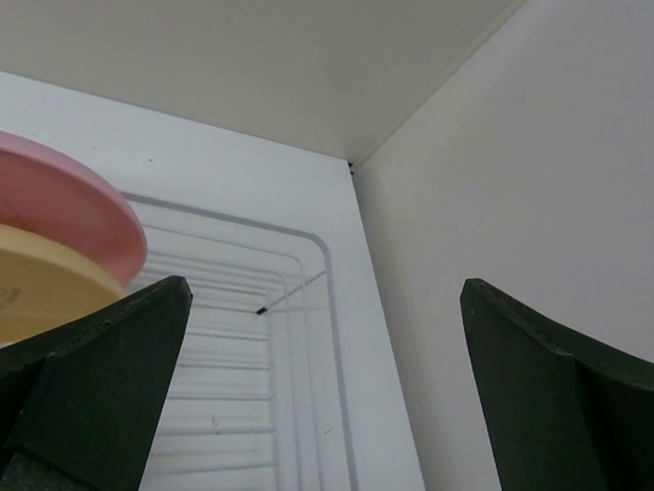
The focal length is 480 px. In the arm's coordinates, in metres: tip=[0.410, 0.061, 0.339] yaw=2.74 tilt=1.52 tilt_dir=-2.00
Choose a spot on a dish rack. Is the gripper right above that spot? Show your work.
Dish rack: pixel (251, 446)
Going straight down, the gripper lands at: (124, 461)
Offset right in the image ≈ 0.106 m
Offset up in the image ≈ 0.025 m
Image right, in the arm's axes = (cos(yaw), sin(yaw)) = (cos(2.74), sin(2.74)) = (-0.920, 0.391)
Image up, in the arm's axes = (-sin(yaw), cos(yaw)) = (-0.391, -0.920)
Move = offset right * image right + offset up * image up = 0.106 * (-0.920, 0.391) + 0.025 * (-0.391, -0.920) = (-0.107, 0.018) m
New position = tip + move = (0.410, 0.061) + (-0.107, 0.018) = (0.303, 0.079) m
Length of the move = sqrt((-0.107)^2 + 0.018^2) = 0.109 m
Lined up (within 0.02 m)? 0.109 >= 0.02, so no
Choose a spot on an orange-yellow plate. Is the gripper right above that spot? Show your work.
Orange-yellow plate: pixel (12, 284)
Going straight down, the gripper lands at: (124, 461)
Offset right in the image ≈ -0.099 m
Offset up in the image ≈ 0.049 m
Image right, in the arm's axes = (cos(yaw), sin(yaw)) = (cos(2.74), sin(2.74)) = (-0.920, 0.391)
Image up, in the arm's axes = (-sin(yaw), cos(yaw)) = (-0.391, -0.920)
Move = offset right * image right + offset up * image up = -0.099 * (-0.920, 0.391) + 0.049 * (-0.391, -0.920) = (0.072, -0.084) m
New position = tip + move = (0.410, 0.061) + (0.072, -0.084) = (0.482, -0.023) m
Length of the move = sqrt(0.072^2 + (-0.084)^2) = 0.111 m
Lined up (within 0.02 m)? 0.111 >= 0.02, so no
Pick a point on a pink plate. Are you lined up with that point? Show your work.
Pink plate: pixel (5, 178)
Going straight down, the gripper lands at: (124, 461)
Offset right in the image ≈ -0.122 m
Offset up in the image ≈ 0.098 m
Image right, in the arm's axes = (cos(yaw), sin(yaw)) = (cos(2.74), sin(2.74)) = (-0.920, 0.391)
Image up, in the arm's axes = (-sin(yaw), cos(yaw)) = (-0.391, -0.920)
Move = offset right * image right + offset up * image up = -0.122 * (-0.920, 0.391) + 0.098 * (-0.391, -0.920) = (0.074, -0.138) m
New position = tip + move = (0.410, 0.061) + (0.074, -0.138) = (0.484, -0.077) m
Length of the move = sqrt(0.074^2 + (-0.138)^2) = 0.157 m
Lined up (within 0.02 m)? 0.157 >= 0.02, so no
